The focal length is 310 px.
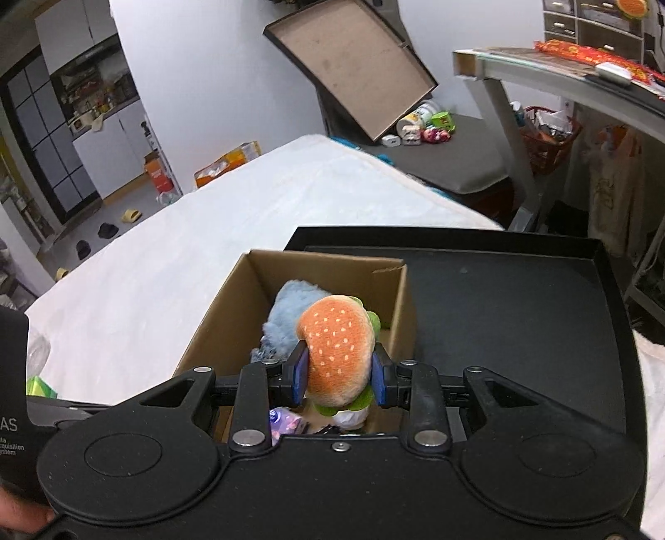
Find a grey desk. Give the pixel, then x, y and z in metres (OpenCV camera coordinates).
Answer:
(561, 79), at (0.241, -0.213, 0.221)

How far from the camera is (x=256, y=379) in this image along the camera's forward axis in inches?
3.32

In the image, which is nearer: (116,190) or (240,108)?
(240,108)

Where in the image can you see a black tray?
(520, 316)

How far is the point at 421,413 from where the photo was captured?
0.067 meters

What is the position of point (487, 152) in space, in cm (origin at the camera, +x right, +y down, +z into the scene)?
(34.3, -28.6, 62.6)

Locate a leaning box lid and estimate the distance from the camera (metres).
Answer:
(353,67), 0.696 metres

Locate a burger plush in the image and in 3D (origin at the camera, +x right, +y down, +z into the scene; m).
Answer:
(337, 349), at (-0.001, 0.031, 0.125)

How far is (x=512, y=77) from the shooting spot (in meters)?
0.282

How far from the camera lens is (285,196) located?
1.865 ft

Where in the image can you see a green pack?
(40, 386)

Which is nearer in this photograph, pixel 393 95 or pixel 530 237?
pixel 530 237

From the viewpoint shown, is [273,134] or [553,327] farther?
[273,134]

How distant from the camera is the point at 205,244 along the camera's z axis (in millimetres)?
514

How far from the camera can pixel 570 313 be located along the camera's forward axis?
10.90 inches

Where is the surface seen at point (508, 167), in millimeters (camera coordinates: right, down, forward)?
(332, -212, 525)

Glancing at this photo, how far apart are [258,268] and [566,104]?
779mm

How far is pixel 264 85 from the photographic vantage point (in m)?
1.409

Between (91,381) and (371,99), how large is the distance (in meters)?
0.866

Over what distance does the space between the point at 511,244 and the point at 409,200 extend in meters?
0.181

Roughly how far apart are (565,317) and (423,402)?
1.002 ft

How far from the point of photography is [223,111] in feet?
4.520
